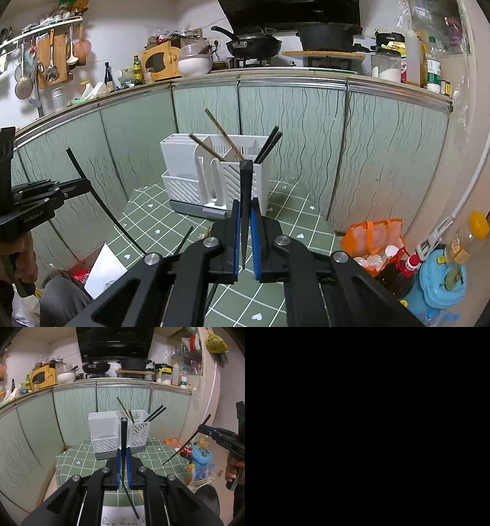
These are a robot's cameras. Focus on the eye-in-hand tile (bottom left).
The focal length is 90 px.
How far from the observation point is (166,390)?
70.1cm

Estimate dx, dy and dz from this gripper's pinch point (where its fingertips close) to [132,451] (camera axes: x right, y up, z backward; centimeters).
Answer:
(4.5, -6.8, -29.0)

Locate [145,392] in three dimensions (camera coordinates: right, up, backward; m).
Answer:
(0.188, 0.299, -0.724)

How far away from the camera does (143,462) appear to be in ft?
1.261

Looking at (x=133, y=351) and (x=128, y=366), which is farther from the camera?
(x=133, y=351)

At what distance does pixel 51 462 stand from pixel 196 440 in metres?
1.486

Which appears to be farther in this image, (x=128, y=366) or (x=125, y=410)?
(x=128, y=366)

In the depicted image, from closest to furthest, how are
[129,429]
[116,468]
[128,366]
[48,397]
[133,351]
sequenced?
[116,468], [129,429], [48,397], [128,366], [133,351]

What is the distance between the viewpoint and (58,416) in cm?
78.9

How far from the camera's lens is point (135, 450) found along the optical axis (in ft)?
1.388

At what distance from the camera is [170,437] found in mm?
942

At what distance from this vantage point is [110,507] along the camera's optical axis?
0.210 meters

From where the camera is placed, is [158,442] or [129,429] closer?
[129,429]

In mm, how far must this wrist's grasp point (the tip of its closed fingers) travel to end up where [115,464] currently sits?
46

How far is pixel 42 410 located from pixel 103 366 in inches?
28.13

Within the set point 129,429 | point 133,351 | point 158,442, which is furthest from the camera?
point 133,351

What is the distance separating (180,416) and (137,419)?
66.1 cm

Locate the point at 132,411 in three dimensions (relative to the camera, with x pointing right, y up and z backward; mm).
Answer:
(42, 77, -412)

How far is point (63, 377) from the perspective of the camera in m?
0.613

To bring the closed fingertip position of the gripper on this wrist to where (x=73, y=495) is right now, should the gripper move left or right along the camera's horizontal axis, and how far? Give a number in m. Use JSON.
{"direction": "left", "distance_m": 0.031}

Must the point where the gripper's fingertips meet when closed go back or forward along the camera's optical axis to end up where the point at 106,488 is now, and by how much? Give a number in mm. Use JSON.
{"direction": "back", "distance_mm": 71}

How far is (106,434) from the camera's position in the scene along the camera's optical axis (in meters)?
0.357

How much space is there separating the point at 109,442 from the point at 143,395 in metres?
0.550

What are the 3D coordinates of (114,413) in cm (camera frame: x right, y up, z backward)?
(-3.2, 5.8, -36.2)

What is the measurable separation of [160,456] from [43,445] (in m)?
0.877

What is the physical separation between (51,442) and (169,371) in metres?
1.455

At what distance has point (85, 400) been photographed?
736 millimetres
